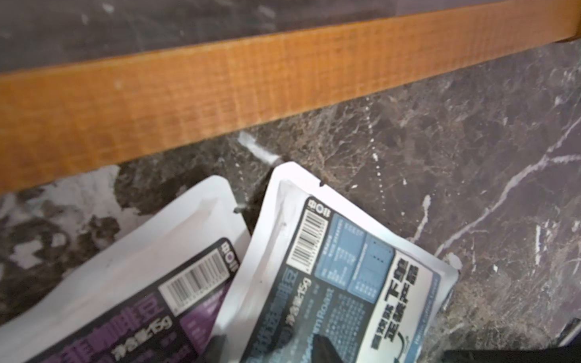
Camera-to-pixel <324, 207> range in cm?
11.3
Pixel <547, 300> and pixel <401, 218>: which of them is farther from the lens?
pixel <547, 300>
distance camera pixel <519, 341>
[cm]
25.4
Camera-to-pixel <418, 58> range in cm?
9.8
